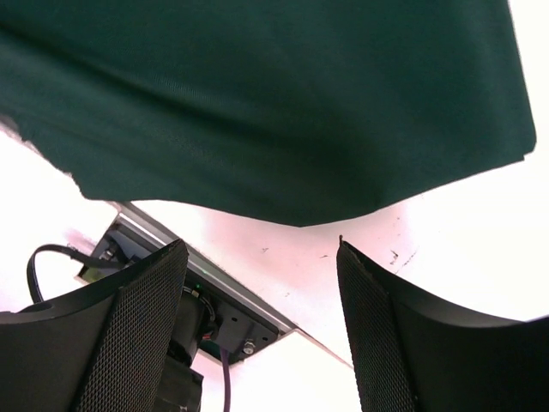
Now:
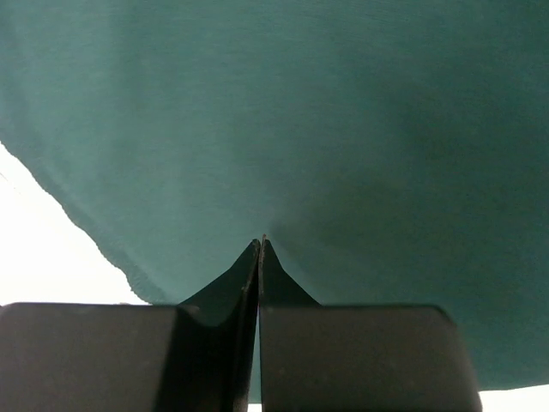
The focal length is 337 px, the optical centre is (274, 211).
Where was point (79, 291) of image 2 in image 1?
out of view
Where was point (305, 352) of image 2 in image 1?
on the gripper
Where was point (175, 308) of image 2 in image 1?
on the gripper
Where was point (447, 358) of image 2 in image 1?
on the gripper
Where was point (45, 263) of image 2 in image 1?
out of view
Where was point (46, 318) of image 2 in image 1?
on the gripper
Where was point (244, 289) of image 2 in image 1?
on the gripper
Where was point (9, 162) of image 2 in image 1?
out of view
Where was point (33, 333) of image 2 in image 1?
on the gripper
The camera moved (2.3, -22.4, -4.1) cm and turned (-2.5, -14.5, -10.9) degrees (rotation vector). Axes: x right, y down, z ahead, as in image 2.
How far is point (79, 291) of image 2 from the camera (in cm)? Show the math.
Match in image 1: out of view, so can't triangulate
Depth by eye ≈ 37.3 cm
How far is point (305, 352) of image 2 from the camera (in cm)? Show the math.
Match in image 1: it moves with the camera, so can't triangulate
Depth by eye ≈ 3.1 cm
